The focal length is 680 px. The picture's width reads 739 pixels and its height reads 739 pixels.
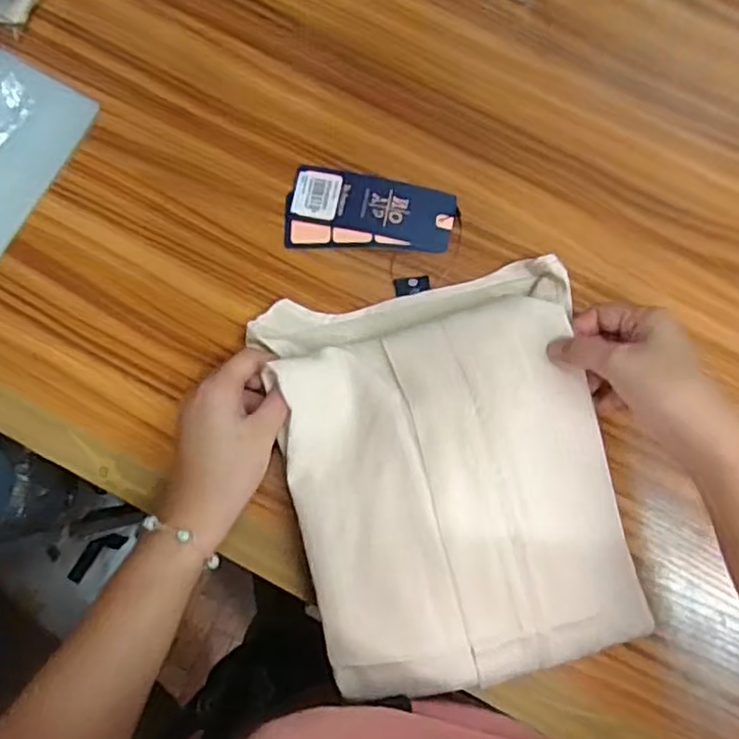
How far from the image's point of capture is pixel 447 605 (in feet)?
1.36

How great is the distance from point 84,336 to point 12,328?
5.0 centimetres

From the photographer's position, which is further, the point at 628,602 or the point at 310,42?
the point at 310,42

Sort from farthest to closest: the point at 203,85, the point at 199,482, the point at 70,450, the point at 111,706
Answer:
the point at 203,85, the point at 70,450, the point at 199,482, the point at 111,706

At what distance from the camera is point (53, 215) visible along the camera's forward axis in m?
0.49

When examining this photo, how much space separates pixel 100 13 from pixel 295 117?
0.565ft

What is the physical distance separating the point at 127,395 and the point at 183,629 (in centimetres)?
92.3

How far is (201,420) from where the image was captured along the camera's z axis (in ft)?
1.34

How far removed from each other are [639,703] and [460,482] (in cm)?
19.4

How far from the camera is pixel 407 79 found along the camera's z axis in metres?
0.53

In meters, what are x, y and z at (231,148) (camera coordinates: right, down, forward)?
(-0.104, -0.167, 0.512)

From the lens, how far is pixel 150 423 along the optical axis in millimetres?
472

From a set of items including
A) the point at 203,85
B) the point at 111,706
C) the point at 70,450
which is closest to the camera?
the point at 111,706

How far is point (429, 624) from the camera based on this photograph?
0.41 m

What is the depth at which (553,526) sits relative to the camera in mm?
427

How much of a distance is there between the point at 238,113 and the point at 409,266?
0.18 m

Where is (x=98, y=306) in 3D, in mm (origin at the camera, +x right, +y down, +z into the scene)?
(-196, -45, 491)

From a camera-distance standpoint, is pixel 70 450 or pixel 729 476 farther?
pixel 70 450

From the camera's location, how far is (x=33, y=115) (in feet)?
1.63

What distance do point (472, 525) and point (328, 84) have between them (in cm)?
34.7

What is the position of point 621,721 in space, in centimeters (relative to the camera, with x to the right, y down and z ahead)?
(16.5, 23.1, 44.5)

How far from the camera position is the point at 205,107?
515mm

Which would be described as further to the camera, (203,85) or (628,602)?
(203,85)
